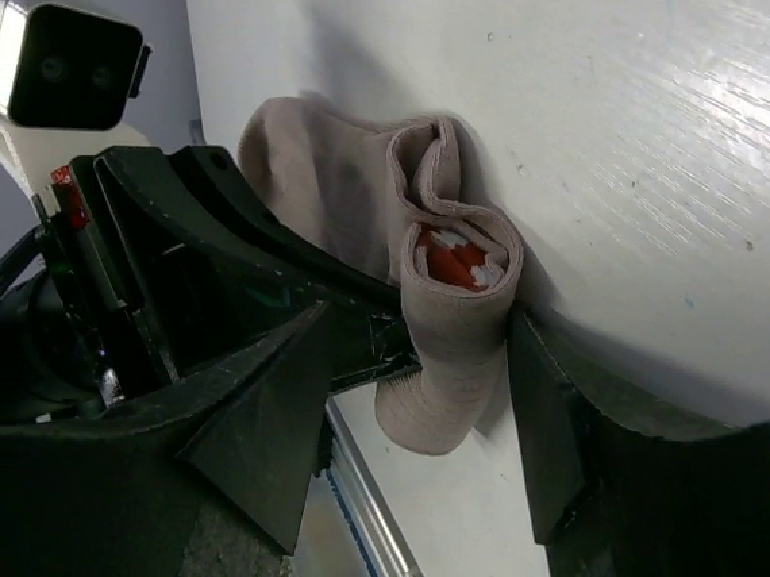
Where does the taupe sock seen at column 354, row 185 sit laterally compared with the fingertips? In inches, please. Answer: 1.1 inches left.
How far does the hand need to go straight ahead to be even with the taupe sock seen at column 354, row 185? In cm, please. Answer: 7.1 centimetres.
